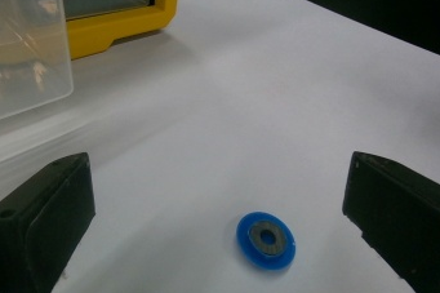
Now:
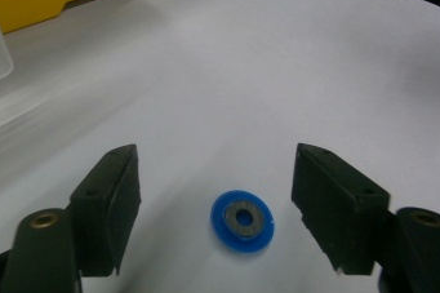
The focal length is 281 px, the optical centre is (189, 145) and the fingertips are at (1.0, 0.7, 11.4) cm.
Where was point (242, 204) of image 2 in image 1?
[266, 225]
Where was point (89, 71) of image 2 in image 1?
[130, 98]
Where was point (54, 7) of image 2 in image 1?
[104, 43]
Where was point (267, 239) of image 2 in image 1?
[289, 259]
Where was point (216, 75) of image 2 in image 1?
[241, 109]
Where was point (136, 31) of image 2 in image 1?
[171, 67]
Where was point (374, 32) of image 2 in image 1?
[391, 81]
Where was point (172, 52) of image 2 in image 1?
[202, 86]
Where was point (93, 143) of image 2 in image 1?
[129, 161]
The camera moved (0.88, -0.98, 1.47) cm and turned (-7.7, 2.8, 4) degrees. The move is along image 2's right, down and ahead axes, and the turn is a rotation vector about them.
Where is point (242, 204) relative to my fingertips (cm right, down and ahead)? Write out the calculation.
Match in image 1: (266, 225)
Lens distortion: small
Without the rotation = (266, 225) rotated by (7.7, -2.8, -4) degrees = (253, 180)
Shift in y = 180 - 204 = -24 px
Pixels from centre = 180 - 145 = 35 px
Depth = (focal length × move down - pixels from centre × move ahead) / shift = (281 × (-0.98) - 35 × 1.47) / (-24) = (-275.38 - 51.45) / (-24) = -326.83 / (-24) = 13.6 cm
Right of the camera = (x - centre x) × depth / focal length = (242 - 189) × 13.6 / 281 = 2.6 cm
Down from the camera = (y - centre y) × depth / focal length = (204 - 145) × 13.6 / 281 = 2.9 cm
Offset = (right, down, depth) - fingertips = (2.6, 2.9, 13.6) - (1.0, 0.7, 11.4) = (1.6, 2.2, 2.2) cm
Is that point where the fingertips would close? no
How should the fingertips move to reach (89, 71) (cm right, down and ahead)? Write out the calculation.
Match in image 1: (130, 98)
Lens distortion: small
Without the rotation = (130, 98) rotated by (7.7, -2.8, -4) degrees = (109, 62)
Shift in x = 109 - 89 = 20 px
Pixels from centre = 109 - 189 = -80 px
Depth = (focal length × move right - pixels from centre × move ahead) / shift = (281 × 0.88 - (-80) × 1.47) / 20 = (247.28 - (-117.6)) / 20 = 364.88 / 20 = 18.2 cm
Right of the camera = (x - centre x) × depth / focal length = (89 - 189) × 18.2 / 281 = -6.5 cm
Down from the camera = (y - centre y) × depth / focal length = (71 - 145) × 18.2 / 281 = -4.8 cm
Offset = (right, down, depth) - fingertips = (-6.5, -4.8, 18.2) - (1.0, 0.7, 11.4) = (-7.5, -5.5, 6.8) cm
Is that point where the fingertips would close? no
